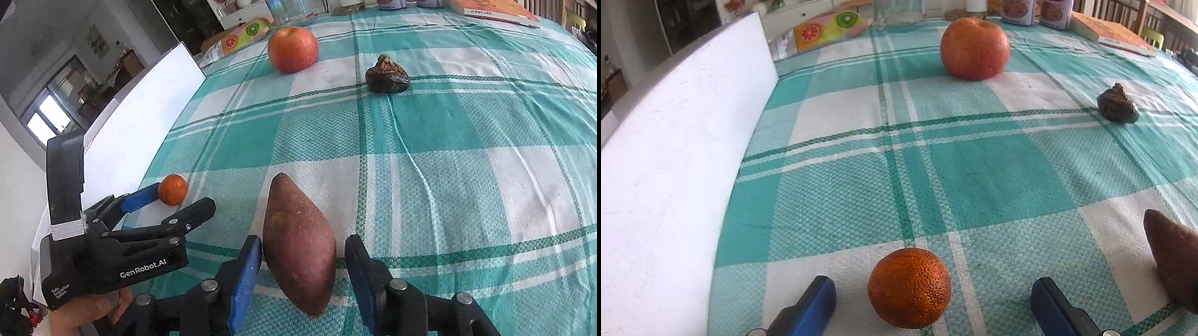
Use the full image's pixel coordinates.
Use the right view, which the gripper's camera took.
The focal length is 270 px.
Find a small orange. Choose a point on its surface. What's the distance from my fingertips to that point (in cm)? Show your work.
Where the fingertips would meet: pixel (929, 277), depth ≈ 13.1 cm
Small orange: pixel (909, 288), depth ≈ 9.1 cm
Forward = object depth - fingertip depth = 9.1 - 13.1 = -4.0 cm
Right of the fingertips ≈ -0.7 cm
Down from the fingertips ≈ -0.6 cm
Straight-line distance = √(forward² + right² + down²) = √((-4.0)² + (-0.7)² + (-0.6)²) = 4.1 cm
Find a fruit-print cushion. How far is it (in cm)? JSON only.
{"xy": [829, 27], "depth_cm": 32.4}
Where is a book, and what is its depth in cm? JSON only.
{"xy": [1113, 34], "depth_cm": 36.9}
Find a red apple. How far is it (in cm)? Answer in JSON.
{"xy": [974, 48], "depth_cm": 20.7}
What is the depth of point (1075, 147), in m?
0.17
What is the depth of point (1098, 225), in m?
0.13
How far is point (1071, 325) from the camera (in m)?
0.07
